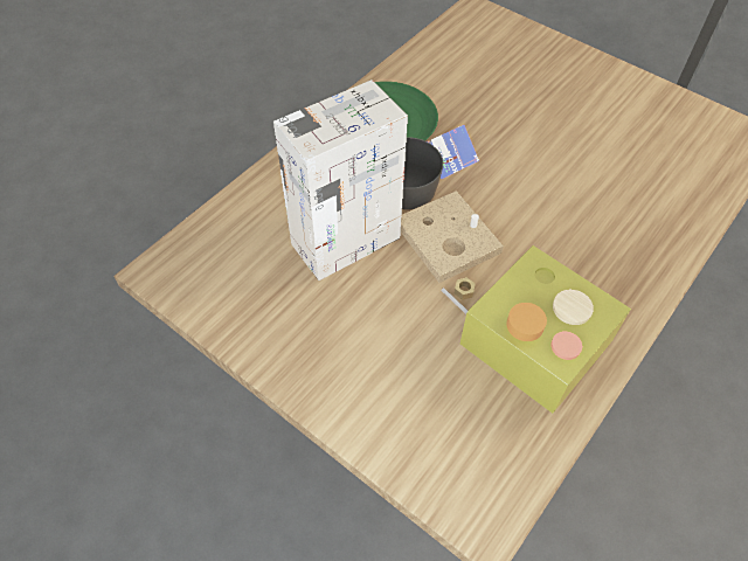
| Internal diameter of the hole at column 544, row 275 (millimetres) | 26 mm |
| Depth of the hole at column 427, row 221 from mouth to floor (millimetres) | 9 mm |
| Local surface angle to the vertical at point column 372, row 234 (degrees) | 0° |
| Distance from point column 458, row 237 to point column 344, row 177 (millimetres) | 233 mm |
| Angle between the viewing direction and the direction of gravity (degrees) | 35° |
